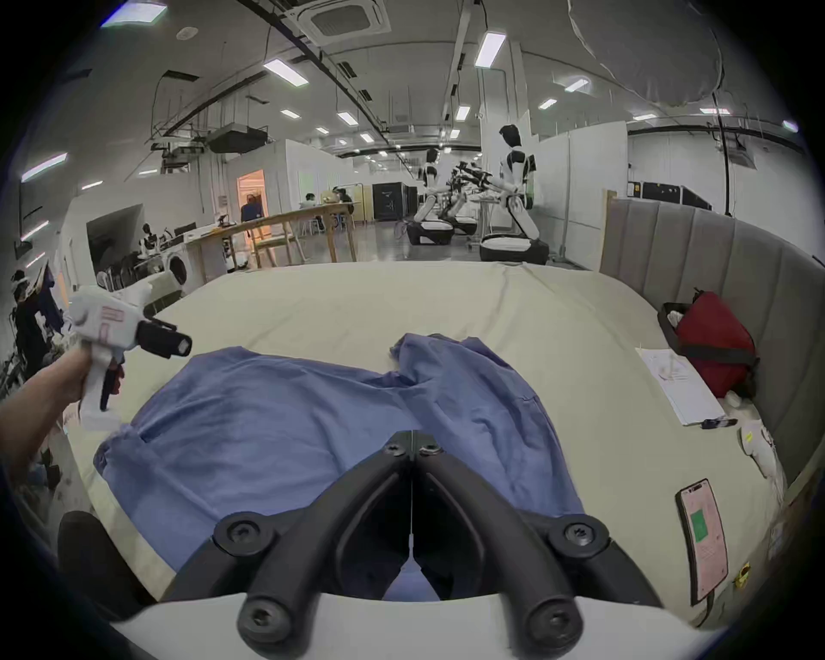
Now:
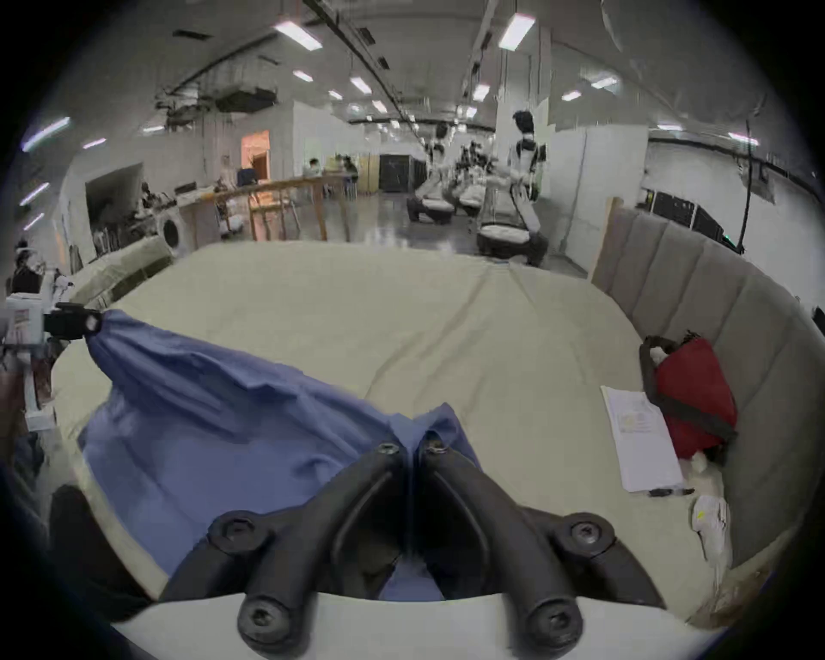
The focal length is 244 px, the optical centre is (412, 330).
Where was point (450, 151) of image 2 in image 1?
[442, 173]
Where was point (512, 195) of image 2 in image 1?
[508, 207]
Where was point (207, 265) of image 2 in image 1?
[227, 291]
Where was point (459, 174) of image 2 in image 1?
[453, 194]
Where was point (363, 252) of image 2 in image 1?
[381, 266]
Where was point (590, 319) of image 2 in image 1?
[608, 300]
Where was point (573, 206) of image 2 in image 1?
[566, 210]
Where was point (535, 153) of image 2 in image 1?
[525, 163]
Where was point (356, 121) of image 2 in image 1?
[345, 154]
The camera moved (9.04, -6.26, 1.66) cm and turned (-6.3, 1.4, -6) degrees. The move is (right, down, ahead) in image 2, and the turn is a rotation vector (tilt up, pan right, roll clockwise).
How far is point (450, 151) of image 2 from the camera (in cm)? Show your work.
Match in image 1: (442, 173)
Lens distortion: too large to triangulate
Depth: about 286.9 cm
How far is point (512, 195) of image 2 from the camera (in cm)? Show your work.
Match in image 1: (508, 207)
Lens distortion: too large to triangulate
Depth: about 197.3 cm
